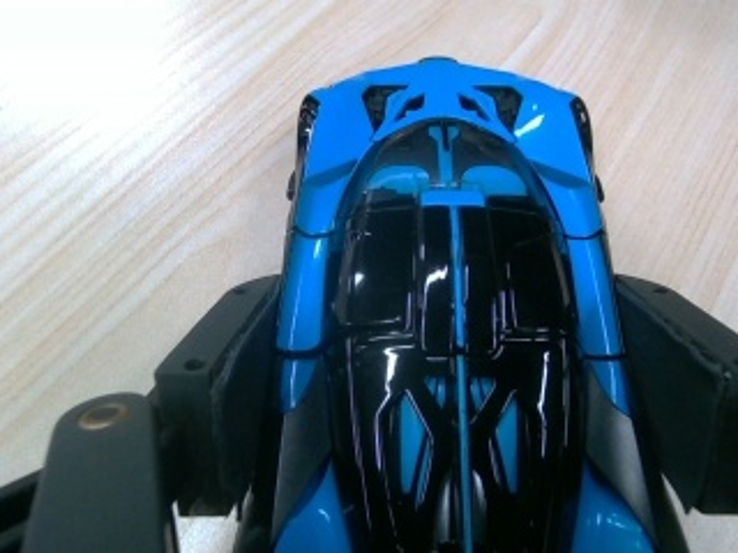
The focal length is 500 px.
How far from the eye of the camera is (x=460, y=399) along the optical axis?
66 millimetres

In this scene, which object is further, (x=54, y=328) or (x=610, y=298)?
(x=54, y=328)

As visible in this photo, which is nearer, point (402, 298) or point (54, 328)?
point (402, 298)

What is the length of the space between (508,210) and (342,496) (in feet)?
0.160

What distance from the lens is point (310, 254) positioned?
85 mm

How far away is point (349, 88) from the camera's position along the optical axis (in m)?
0.104

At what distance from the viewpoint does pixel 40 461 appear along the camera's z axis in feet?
0.362

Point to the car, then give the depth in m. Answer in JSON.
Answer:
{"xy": [450, 231], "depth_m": 0.075}

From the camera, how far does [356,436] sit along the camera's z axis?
0.067 meters

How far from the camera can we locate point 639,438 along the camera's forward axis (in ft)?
0.231

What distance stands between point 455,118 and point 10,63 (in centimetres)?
14.5

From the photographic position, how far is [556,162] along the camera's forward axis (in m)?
0.093

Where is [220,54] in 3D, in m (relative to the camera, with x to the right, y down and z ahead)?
(-0.046, -0.070, 0.159)

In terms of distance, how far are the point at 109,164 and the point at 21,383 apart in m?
0.061

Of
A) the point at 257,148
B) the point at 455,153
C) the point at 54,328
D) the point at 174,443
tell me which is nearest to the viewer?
the point at 174,443

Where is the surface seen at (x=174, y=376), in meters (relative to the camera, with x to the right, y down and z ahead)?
(-0.024, 0.012, 0.063)

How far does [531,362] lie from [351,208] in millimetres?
39

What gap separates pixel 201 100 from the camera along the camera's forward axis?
151 millimetres
